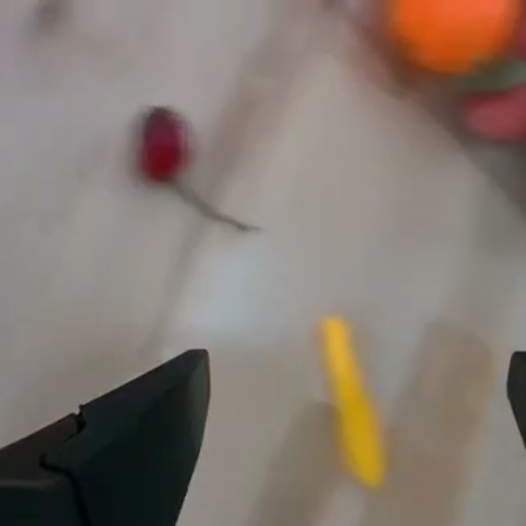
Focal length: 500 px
Distance of the small red cherry @ [165, 148] from the lens in millimetres? Answer: 158 mm
Sanity check: how long is the small red cherry @ [165, 148] really in millimetres? Answer: 23 mm
the small red cherry @ [165, 148] how wide
[millimetres] Answer: 15 mm
